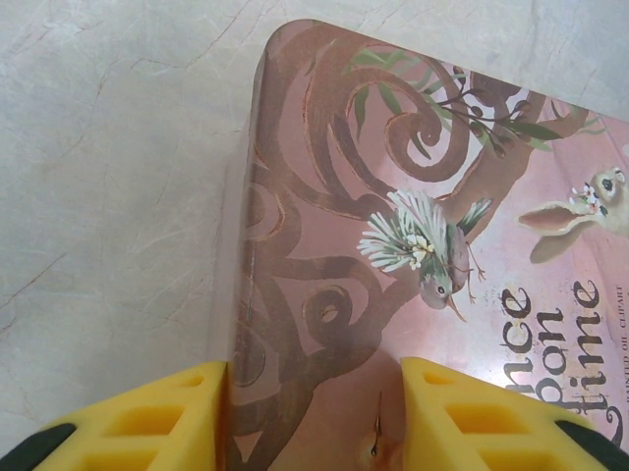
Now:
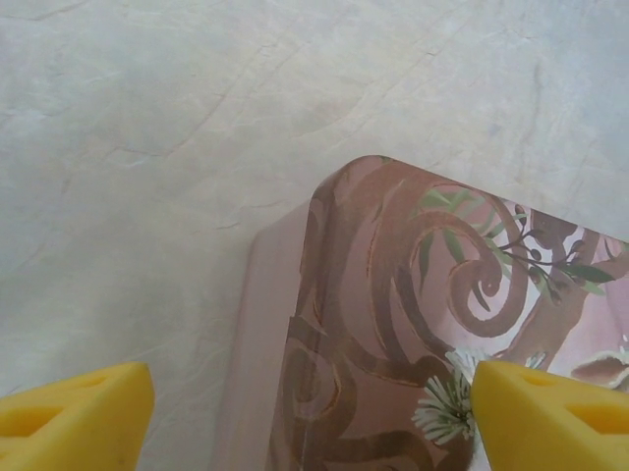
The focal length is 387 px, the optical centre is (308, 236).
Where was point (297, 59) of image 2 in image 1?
out of view
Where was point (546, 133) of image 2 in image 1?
[545, 62]
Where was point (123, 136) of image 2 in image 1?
[147, 49]
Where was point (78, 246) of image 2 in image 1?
[111, 140]
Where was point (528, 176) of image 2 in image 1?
hidden
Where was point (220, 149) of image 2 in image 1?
[234, 63]
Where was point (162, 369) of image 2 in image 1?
[188, 249]
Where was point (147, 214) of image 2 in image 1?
[171, 116]
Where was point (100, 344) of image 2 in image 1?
[133, 224]
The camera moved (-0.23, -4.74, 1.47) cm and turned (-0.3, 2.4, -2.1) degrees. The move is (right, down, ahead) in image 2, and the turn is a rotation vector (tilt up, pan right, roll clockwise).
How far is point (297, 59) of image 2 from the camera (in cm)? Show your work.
Same point in image 1: out of view, so can't triangulate
Depth: about 18.9 cm
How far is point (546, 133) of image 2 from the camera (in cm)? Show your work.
Same point in image 1: (545, 62)
Lens distortion: small
Corrected for the turn = (545, 62) rotated by (0.3, -2.4, 2.1) degrees = (530, 72)
Parallax in y = 72 - 133 = -61 px
Pixels from centre = 72 - 236 = -164 px
Depth = (focal length * move down - pixels from centre * move ahead) / parallax = (387 * (-4.74) - (-164) * 1.47) / (-61) = (-1834.38 - (-241.08)) / (-61) = -1593.3 / (-61) = 26.1 cm
